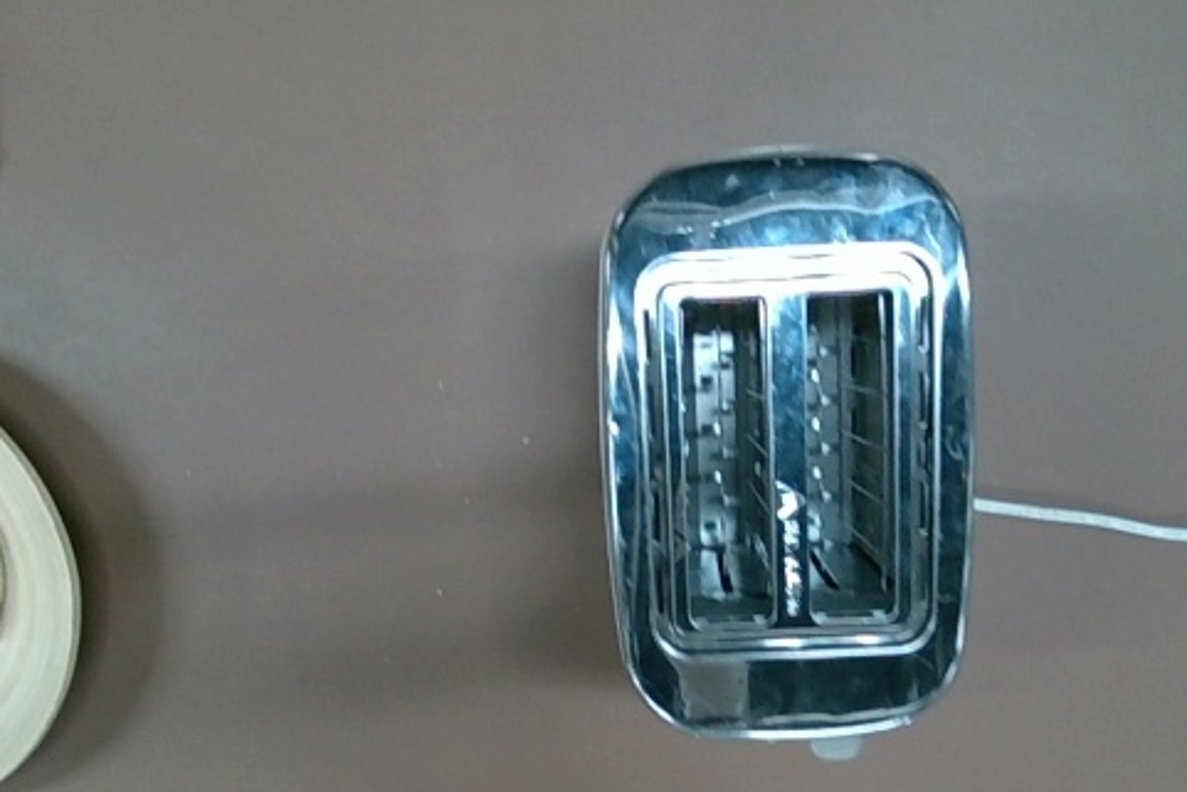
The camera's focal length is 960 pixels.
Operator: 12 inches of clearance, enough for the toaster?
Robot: yes
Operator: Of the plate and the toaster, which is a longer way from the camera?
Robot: the plate
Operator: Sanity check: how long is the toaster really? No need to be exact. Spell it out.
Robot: ten inches
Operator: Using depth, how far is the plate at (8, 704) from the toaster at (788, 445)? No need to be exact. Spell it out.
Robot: twenty inches
